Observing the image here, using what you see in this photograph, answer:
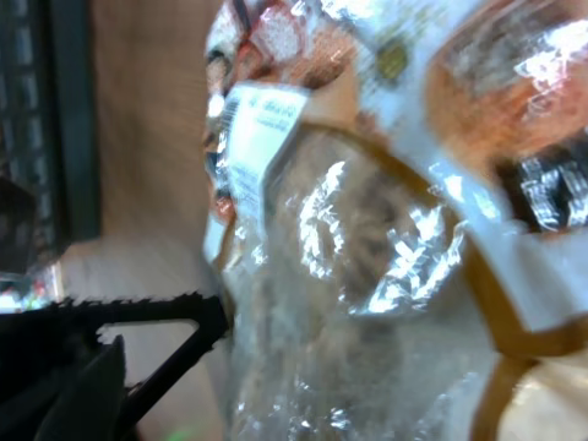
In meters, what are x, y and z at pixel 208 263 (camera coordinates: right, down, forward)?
(-0.044, 0.022, 0.204)

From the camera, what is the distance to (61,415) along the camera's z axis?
70mm

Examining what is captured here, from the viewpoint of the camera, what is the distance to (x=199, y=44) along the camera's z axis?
0.184 m

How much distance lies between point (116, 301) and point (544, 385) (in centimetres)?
15.4

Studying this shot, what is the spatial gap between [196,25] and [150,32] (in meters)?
0.064

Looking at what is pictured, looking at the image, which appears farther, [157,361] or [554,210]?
[157,361]

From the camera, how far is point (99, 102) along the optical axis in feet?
1.115

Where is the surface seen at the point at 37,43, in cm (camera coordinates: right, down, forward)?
(-21.1, -14.6, 32.3)

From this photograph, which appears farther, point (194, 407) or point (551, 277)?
point (194, 407)

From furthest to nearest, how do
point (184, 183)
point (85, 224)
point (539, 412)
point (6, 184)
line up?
point (85, 224), point (184, 183), point (6, 184), point (539, 412)

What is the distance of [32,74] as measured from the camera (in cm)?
33.1

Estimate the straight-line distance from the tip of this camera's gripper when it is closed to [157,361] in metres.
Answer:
0.249

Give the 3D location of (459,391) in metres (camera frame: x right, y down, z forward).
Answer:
(0.038, 0.039, 0.091)

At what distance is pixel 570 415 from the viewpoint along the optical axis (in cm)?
6.3

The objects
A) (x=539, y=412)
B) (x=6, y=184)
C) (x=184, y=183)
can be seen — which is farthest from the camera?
(x=184, y=183)

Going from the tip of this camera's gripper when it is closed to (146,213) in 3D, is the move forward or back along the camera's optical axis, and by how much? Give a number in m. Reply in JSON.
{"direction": "forward", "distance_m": 0.184}

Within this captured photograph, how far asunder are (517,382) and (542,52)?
0.062 meters

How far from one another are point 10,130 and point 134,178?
14.5 cm

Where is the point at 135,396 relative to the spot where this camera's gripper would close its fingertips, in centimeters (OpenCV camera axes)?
(-6.2, 3.5, 6.1)

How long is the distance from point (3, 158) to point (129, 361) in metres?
0.218

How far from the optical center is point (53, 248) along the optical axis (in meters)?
0.406

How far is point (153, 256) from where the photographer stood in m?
0.277

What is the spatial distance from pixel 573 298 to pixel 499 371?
0.021 meters

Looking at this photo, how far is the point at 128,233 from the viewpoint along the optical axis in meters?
0.325

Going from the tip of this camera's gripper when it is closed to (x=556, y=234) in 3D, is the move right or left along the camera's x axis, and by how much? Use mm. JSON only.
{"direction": "right", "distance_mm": 48}

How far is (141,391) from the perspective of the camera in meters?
0.158

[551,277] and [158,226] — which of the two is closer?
[551,277]
